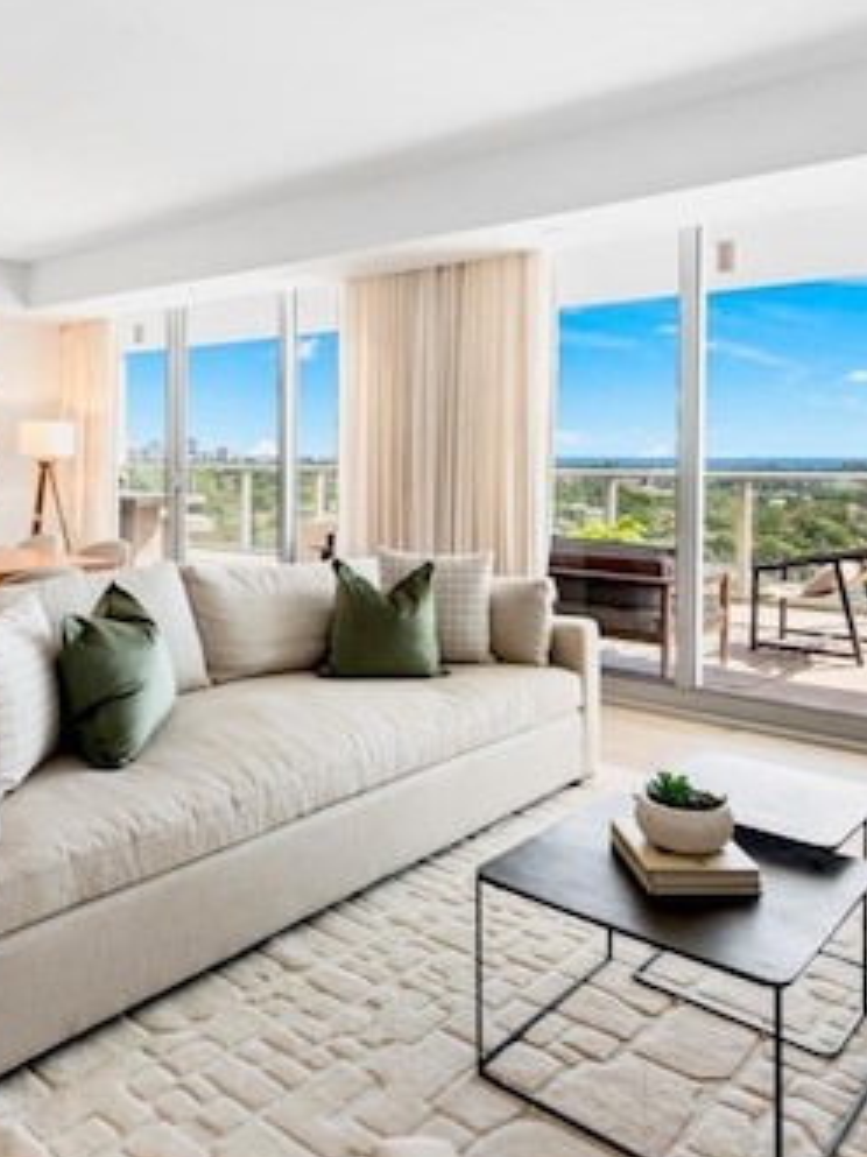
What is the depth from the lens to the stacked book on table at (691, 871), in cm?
195.7
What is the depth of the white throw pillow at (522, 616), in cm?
382.6
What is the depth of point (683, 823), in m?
2.01
